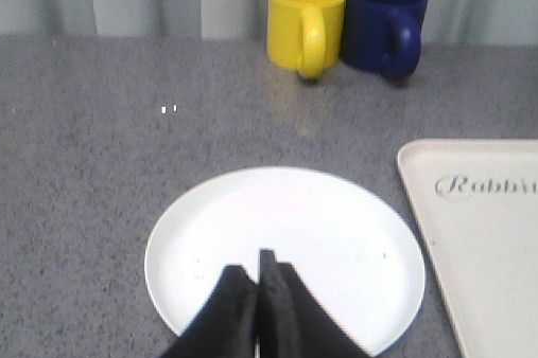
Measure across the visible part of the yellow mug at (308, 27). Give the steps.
Real size ≈ 8.3 cm
Edges: (267, 26), (340, 29)
Apparent size = sqrt((340 - 267)^2 + (29 - 26)^2) = 73 px
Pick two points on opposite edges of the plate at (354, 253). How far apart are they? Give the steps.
Real size ≈ 18.6 cm
Edges: (149, 240), (424, 271)
Apparent size = sqrt((424 - 149)^2 + (271 - 240)^2) = 277 px
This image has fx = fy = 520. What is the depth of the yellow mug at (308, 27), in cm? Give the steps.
Depth = focal length * real size / apparent size = 520 * 8.3 / 73 = 59.1 cm
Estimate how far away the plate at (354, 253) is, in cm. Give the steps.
Depth = focal length * real size / apparent size = 520 * 18.6 / 277 = 34.9 cm
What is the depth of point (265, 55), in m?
0.633
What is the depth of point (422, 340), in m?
0.323
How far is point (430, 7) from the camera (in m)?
0.641
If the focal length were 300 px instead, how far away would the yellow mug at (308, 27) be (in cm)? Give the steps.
Depth = focal length * real size / apparent size = 300 * 8.3 / 73 = 34.1 cm
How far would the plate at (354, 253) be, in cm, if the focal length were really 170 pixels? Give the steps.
Depth = focal length * real size / apparent size = 170 * 18.6 / 277 = 11.4 cm
